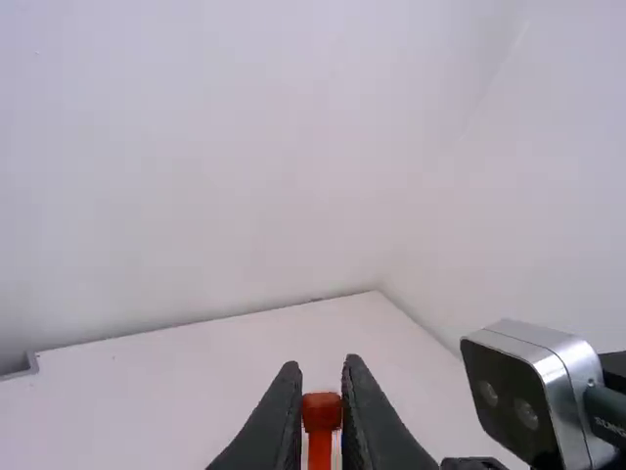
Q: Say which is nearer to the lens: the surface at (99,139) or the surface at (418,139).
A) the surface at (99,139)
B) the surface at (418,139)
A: A
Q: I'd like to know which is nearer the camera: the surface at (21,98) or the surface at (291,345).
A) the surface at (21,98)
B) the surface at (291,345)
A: A
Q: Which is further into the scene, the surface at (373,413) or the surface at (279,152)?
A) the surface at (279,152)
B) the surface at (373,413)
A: A
